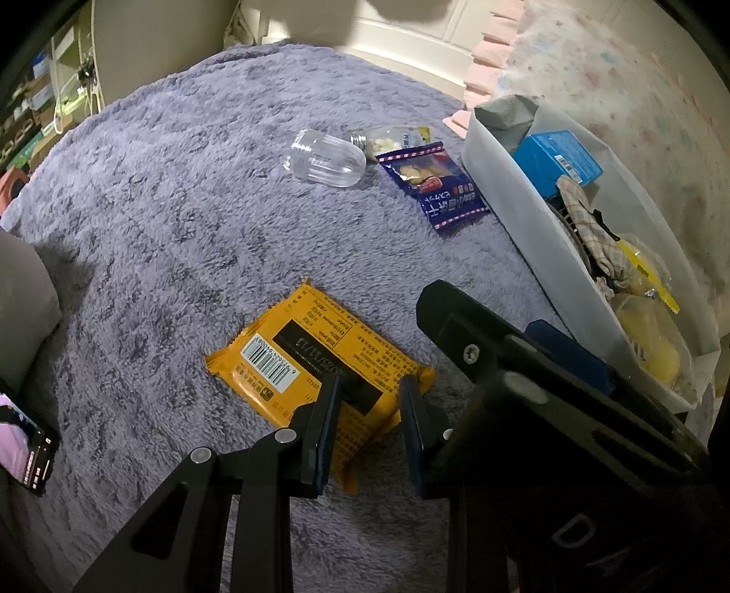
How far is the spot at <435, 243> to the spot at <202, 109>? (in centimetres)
~30.9 cm.
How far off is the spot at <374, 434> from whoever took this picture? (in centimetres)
~11.9 cm.
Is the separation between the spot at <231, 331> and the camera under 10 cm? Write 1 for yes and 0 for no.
0
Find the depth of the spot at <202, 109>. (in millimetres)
~221 mm.
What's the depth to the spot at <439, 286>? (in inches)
~3.5 in.
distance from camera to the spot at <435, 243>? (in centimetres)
~19.8 cm.
